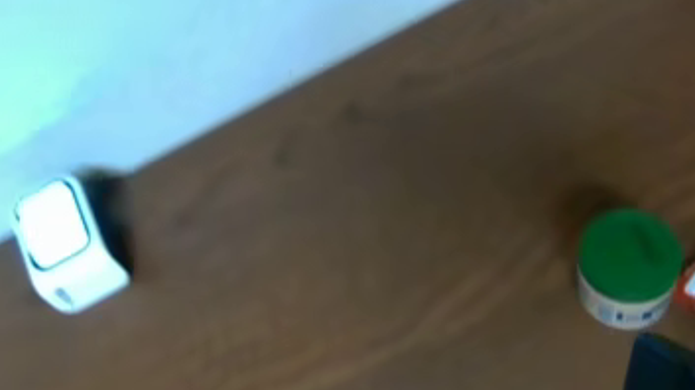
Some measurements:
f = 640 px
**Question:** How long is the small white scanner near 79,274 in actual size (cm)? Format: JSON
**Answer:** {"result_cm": 13.3}

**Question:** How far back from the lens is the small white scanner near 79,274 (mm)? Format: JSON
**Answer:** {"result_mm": 651}

